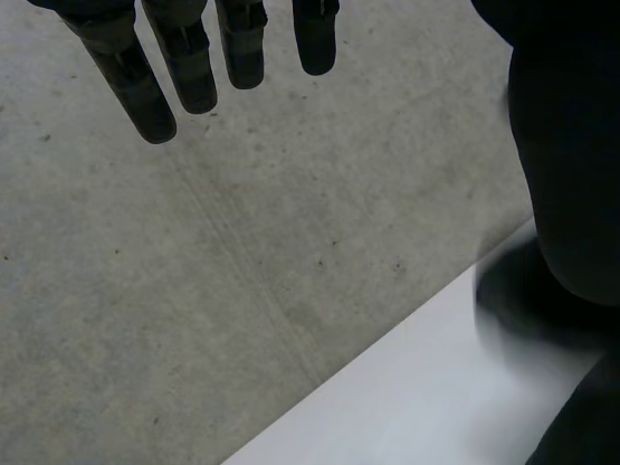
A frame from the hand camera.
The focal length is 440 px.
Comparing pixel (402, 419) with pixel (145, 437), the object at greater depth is pixel (145, 437).
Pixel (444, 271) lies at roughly 0.747m from the camera.
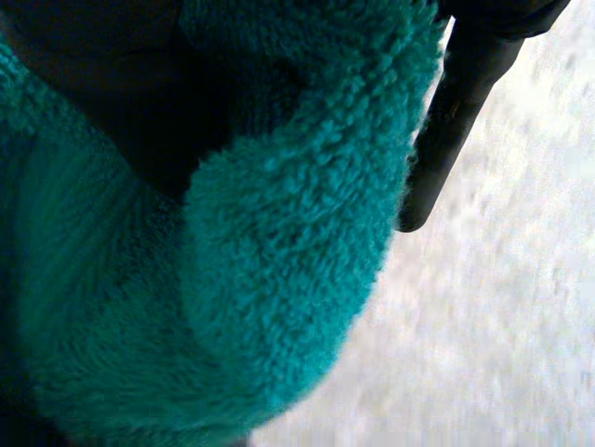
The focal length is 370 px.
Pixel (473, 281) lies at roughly 0.540m from the camera.
